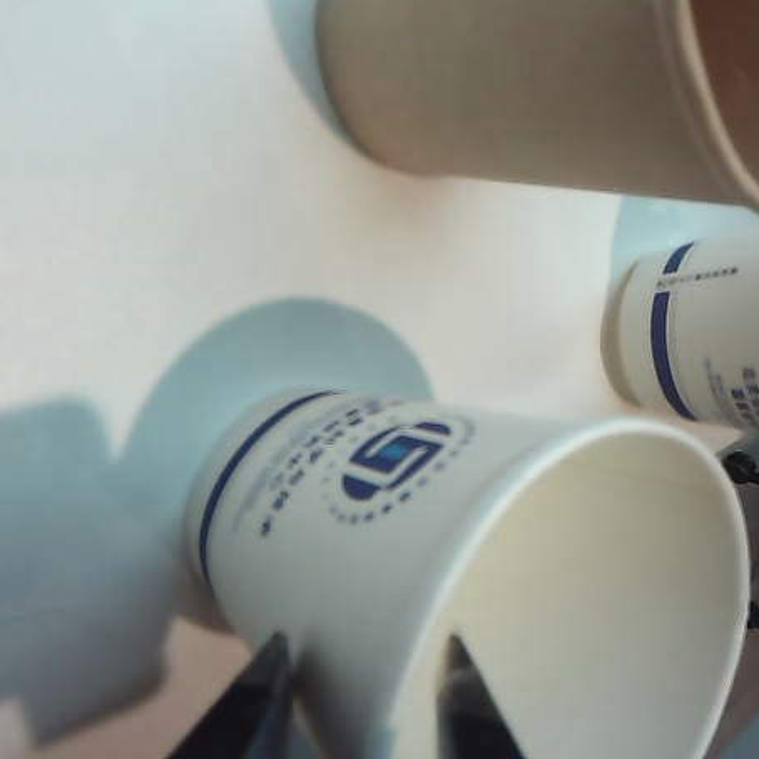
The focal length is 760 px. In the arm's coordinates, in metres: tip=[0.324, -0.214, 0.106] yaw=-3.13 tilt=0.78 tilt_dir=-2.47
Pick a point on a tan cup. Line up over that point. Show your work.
Tan cup: at (744, 81)
Spot straight below the gripper: (366, 663)
Offset right in the image ≈ 0.081 m
Offset up in the image ≈ 0.087 m
Image right, in the arm's axes = (cos(yaw), sin(yaw)) = (cos(-3.13), sin(-3.13)) = (-1.000, -0.012)
Image up, in the arm's axes = (-sin(yaw), cos(yaw)) = (0.012, -1.000)
Move = offset right × image right + offset up × image up = 0.081 × (-1.000, -0.012) + 0.087 × (0.012, -1.000) = (-0.080, -0.088) m
Target = tip + move = (0.324, -0.214) + (-0.080, -0.088) = (0.244, -0.302) m
Distance to move = √((-0.080)² + (-0.088)²) = 0.119 m
Lined up already (within 0.02 m)? 0.119 ≥ 0.02, so no
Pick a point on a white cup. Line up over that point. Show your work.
White cup: at (376, 529)
Spot straight below the gripper: (366, 663)
Offset right in the image ≈ 0.005 m
Offset up in the image ≈ 0.014 m
Image right, in the arm's axes = (cos(yaw), sin(yaw)) = (cos(-3.13), sin(-3.13)) = (-1.000, -0.012)
Image up, in the arm's axes = (-sin(yaw), cos(yaw)) = (0.012, -1.000)
Move = offset right × image right + offset up × image up = 0.005 × (-1.000, -0.012) + 0.014 × (0.012, -1.000) = (-0.005, -0.014) m
Target = tip + move = (0.324, -0.214) + (-0.005, -0.014) = (0.319, -0.228) m
Distance to move = √((-0.005)² + (-0.014)²) = 0.015 m
Lined up already (within 0.02 m)? 0.015 < 0.02, so yes
